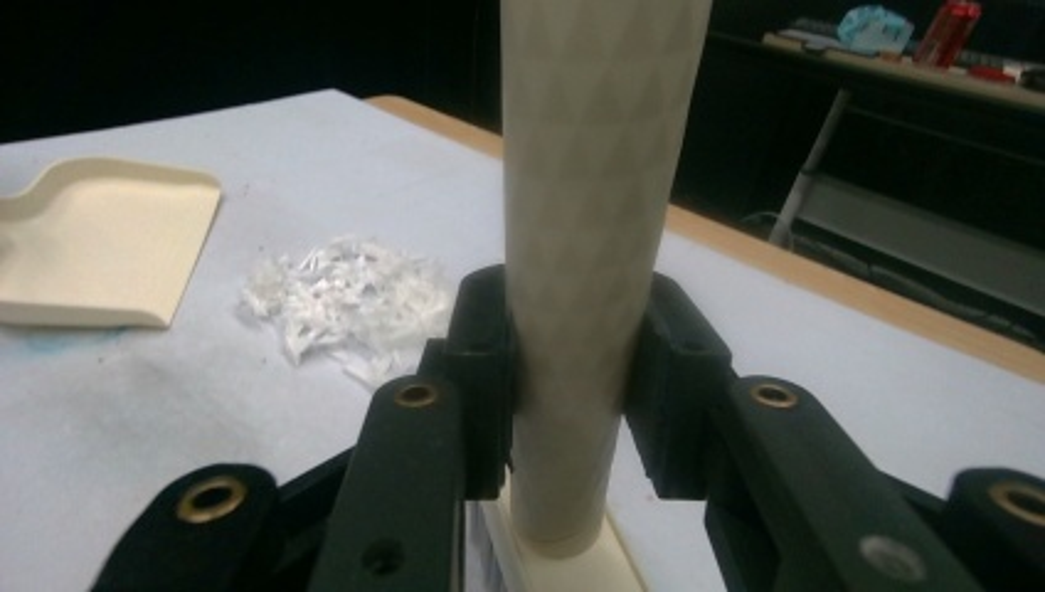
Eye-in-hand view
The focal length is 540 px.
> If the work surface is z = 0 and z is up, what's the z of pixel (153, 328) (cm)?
0.0 centimeters.
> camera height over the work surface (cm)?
21.9 centimeters.
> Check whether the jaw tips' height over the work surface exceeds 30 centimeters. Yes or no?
No.
